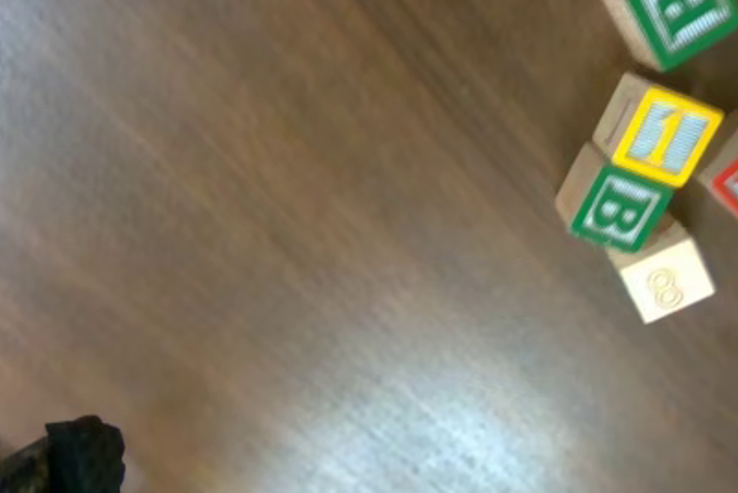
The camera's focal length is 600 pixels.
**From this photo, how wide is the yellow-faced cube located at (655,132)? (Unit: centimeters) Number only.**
3.9

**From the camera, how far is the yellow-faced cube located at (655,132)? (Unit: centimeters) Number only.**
21.4

